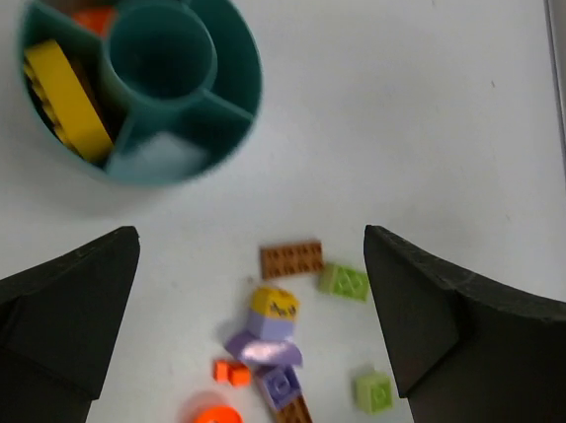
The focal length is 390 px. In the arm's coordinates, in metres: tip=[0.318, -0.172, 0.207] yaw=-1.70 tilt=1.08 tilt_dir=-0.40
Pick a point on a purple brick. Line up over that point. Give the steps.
Purple brick: at (279, 384)
Going straight down, the gripper lands at: (153, 237)
Gap right in the image ≈ 0.113 m
Gap up in the image ≈ -0.133 m
Image right, in the arm's axes = (cos(yaw), sin(yaw)) = (cos(-1.70), sin(-1.70)) = (-0.129, -0.992)
Image up, in the arm's axes = (-sin(yaw), cos(yaw)) = (0.992, -0.129)
Move = gap right × image right + gap up × image up = 0.113 × (-0.129, -0.992) + (-0.133) × (0.992, -0.129) = (-0.147, -0.095) m
Target = tip + move = (0.318, -0.172) + (-0.147, -0.095) = (0.171, -0.267) m
Length of the move = √((-0.147)² + (-0.095)²) = 0.175 m
Lined up before the move (within 0.02 m)? 0.175 ≥ 0.02, so no
